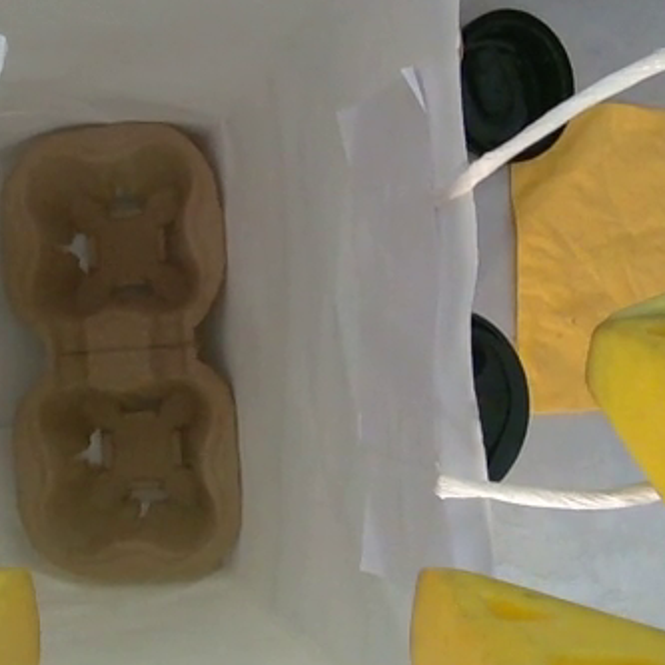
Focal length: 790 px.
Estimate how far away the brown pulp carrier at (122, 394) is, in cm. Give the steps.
Real size: about 21.4 cm
Edges: (105, 125), (135, 582)
Size in the image = sqrt((135 - 105)^2 + (582 - 125)^2) = 458 px
Depth = focal length * real size / size in the image = 790 * 21.4 / 458 = 36.9 cm
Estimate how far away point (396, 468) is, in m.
0.209
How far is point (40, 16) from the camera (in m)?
0.243
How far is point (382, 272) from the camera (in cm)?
21.4
